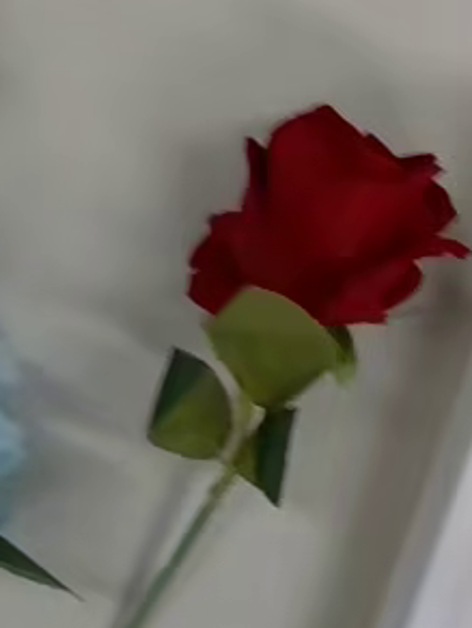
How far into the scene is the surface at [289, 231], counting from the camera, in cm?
around 25.9cm
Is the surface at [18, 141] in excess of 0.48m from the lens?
no
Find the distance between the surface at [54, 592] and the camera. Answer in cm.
around 35.0cm
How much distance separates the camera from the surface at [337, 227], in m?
around 0.252m
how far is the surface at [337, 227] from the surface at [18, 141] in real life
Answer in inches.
around 5.1in
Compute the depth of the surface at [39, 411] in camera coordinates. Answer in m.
around 0.332m
